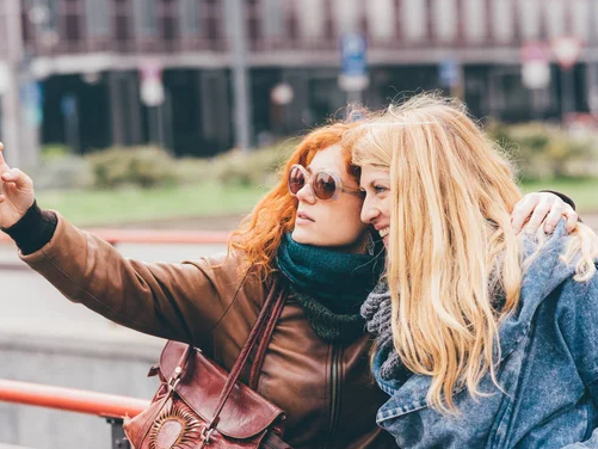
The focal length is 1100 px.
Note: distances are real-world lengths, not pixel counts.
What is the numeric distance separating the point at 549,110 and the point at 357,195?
186 ft

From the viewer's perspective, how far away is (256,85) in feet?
158

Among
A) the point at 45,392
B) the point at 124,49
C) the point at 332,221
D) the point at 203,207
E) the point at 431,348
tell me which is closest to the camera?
the point at 431,348

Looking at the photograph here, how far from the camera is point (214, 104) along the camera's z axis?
154 feet

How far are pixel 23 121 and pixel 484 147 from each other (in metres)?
40.5

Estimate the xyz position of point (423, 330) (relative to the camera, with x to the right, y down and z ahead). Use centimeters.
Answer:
(26, 22, 234)

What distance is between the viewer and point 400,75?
5355cm

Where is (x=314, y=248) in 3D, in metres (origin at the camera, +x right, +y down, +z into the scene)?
(0.04, 0.06, 2.72)

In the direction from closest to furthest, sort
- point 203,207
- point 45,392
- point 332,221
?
1. point 332,221
2. point 45,392
3. point 203,207

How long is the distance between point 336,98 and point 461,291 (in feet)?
161

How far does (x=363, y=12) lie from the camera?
51.9 meters

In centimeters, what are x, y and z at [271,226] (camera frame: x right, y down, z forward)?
(-7, 0, 284)

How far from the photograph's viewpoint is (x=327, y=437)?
2.71 meters

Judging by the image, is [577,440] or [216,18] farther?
[216,18]

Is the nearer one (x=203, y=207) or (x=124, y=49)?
(x=203, y=207)

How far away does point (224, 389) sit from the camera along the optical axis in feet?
8.69

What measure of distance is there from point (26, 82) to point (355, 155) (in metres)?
33.1

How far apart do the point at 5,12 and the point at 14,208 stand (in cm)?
4028

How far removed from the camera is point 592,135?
74.8ft

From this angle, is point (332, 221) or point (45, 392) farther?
point (45, 392)

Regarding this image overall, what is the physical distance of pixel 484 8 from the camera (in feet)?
188

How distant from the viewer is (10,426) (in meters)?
8.63

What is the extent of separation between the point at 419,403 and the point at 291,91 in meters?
47.5
